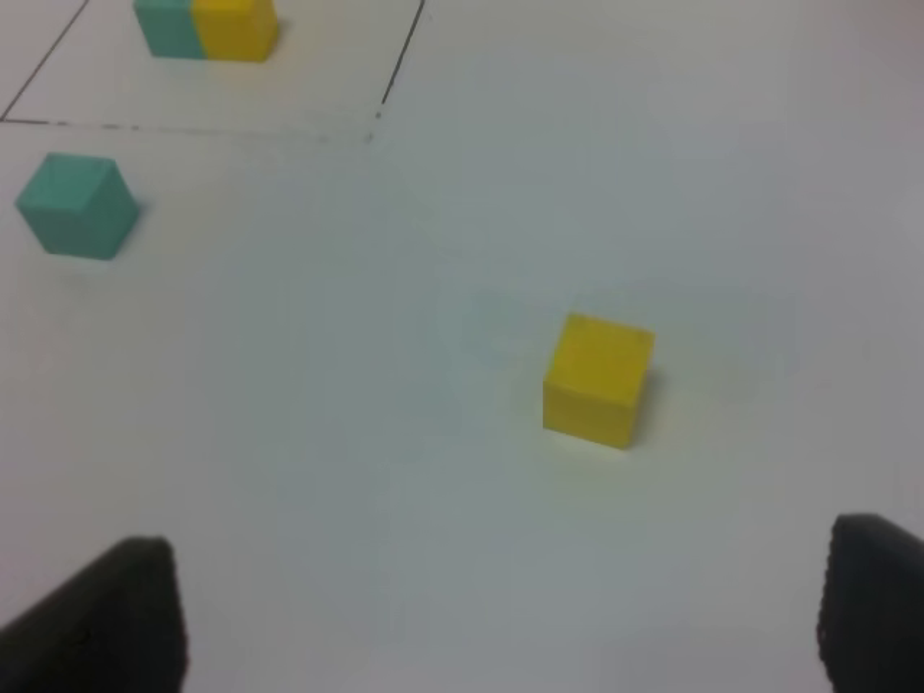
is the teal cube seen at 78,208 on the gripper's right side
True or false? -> false
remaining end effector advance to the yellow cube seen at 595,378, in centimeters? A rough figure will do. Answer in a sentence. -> Ignoring sideways offset, the yellow cube seen at 595,378 is ahead of the fingertips along the tool axis by 24 centimeters.
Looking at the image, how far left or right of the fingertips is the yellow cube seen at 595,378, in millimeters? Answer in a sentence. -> With respect to the gripper tips, the lateral displacement of the yellow cube seen at 595,378 is 60 millimeters right.
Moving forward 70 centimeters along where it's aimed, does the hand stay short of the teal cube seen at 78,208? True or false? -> false
